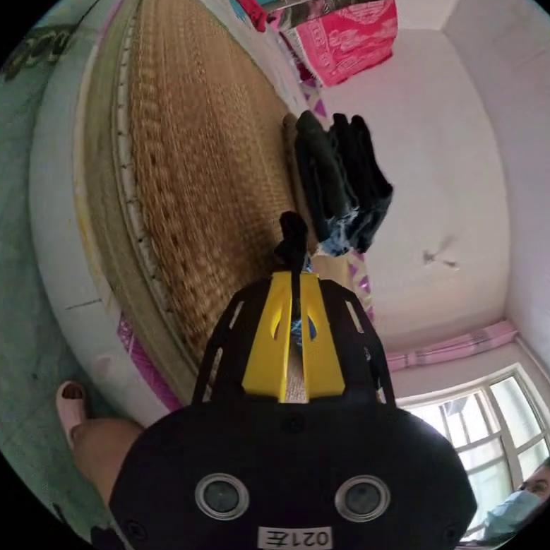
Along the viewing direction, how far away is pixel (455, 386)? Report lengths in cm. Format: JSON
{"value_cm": 174.9}
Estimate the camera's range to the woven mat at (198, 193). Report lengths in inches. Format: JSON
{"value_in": 8.1}
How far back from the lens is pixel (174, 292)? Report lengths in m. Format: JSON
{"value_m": 0.162}
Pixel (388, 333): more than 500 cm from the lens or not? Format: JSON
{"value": false}
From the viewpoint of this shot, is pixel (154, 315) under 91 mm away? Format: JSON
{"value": false}
